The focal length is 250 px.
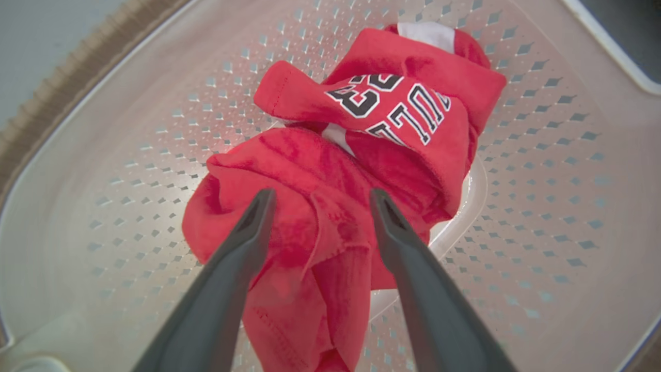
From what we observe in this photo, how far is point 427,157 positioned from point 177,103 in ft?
0.447

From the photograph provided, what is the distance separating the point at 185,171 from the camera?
0.178 meters

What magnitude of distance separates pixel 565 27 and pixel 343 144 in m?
0.123

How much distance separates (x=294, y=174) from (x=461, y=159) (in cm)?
9.4

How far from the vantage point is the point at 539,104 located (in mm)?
149

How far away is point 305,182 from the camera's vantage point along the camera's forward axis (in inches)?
4.96

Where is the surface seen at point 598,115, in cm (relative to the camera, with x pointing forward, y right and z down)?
(12.6, 14.0, -3.3)

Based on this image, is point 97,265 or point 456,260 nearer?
point 97,265

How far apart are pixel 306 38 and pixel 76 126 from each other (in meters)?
0.129

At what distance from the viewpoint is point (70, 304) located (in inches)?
4.43

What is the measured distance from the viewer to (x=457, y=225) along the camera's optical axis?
21.6 centimetres

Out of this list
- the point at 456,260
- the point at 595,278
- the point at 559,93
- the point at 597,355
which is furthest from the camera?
the point at 456,260

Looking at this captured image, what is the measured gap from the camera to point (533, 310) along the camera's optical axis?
130 millimetres

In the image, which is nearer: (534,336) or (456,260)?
(534,336)

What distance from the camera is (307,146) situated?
0.140 meters

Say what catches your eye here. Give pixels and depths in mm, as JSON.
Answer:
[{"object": "basket wall", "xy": [129, 155], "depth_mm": 133}, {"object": "clothing", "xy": [361, 155], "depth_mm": 148}]

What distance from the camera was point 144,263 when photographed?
15.9cm

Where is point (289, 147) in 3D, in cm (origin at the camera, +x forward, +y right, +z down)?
(13.9, -2.3, -1.7)
